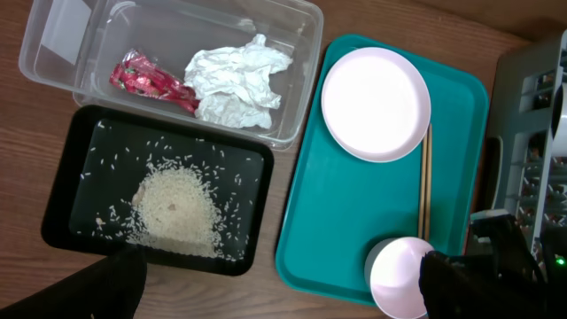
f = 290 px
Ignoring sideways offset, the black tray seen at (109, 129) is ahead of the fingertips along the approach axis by 0.32 m.
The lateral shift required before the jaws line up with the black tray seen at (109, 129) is 0.25 m left.
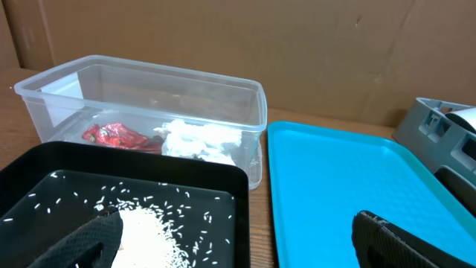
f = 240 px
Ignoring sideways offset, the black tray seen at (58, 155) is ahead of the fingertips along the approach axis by 0.20 m.
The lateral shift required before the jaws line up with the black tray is 0.24 m left.
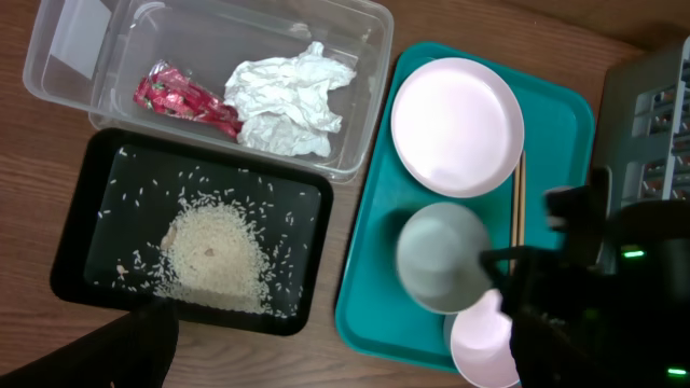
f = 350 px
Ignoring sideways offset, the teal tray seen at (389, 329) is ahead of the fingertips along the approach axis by 0.26 m.
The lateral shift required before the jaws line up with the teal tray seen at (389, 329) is 0.06 m right.
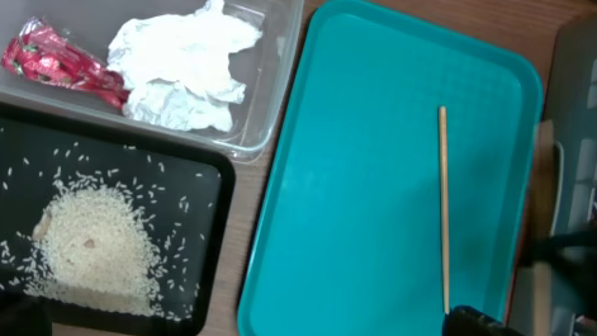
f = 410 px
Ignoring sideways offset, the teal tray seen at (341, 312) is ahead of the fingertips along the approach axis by 0.27 m.
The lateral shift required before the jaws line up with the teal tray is 0.10 m right.
